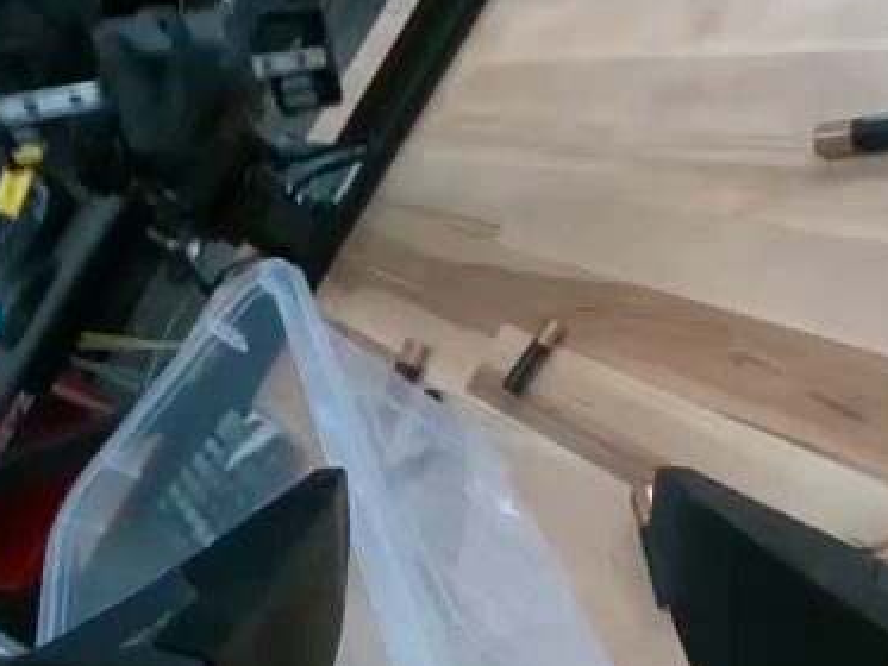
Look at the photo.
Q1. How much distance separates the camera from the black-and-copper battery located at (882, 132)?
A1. 30.4 centimetres

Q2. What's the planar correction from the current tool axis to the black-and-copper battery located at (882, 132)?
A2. 16.4 centimetres to the right / 3.7 centimetres up

